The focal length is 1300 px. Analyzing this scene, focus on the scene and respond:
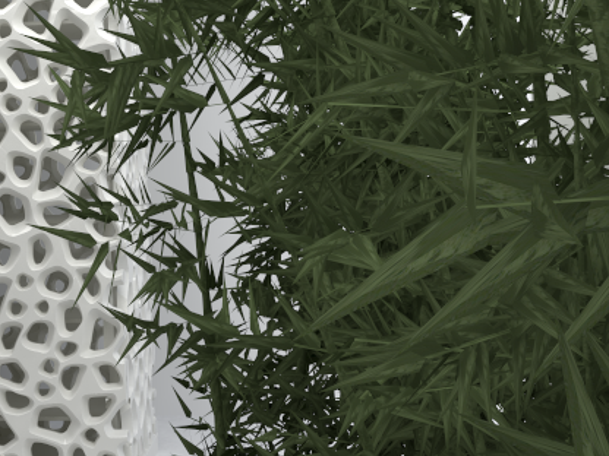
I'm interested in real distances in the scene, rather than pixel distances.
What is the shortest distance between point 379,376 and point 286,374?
229 centimetres

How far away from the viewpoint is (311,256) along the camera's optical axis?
1131 millimetres

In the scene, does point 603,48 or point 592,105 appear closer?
point 603,48

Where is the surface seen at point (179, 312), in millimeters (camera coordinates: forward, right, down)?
(1396, -135, 91)

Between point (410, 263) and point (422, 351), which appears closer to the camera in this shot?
point (410, 263)

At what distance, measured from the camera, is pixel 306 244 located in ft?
4.04

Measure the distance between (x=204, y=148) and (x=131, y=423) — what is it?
2498mm

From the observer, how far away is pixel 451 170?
64 cm

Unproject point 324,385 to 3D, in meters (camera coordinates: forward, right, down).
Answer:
(3.53, 0.05, 0.42)

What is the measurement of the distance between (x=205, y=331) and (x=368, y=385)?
0.24 metres

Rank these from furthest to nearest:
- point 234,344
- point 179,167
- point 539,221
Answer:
point 179,167 → point 234,344 → point 539,221

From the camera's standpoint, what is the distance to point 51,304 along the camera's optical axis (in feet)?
19.7

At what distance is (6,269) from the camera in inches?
237

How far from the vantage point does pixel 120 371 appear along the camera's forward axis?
6035mm

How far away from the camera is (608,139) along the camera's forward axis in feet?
3.41

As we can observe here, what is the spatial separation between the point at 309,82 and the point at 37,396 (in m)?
4.22

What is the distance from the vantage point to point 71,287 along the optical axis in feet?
19.8

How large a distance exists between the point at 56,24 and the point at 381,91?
5305 mm

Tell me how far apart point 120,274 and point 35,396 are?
717 mm

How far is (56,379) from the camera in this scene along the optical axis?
6.03m

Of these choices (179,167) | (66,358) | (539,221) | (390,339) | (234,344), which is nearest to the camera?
(539,221)

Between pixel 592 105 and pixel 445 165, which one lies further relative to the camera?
pixel 592 105

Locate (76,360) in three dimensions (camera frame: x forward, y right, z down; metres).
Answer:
(6.03, -1.07, 0.62)
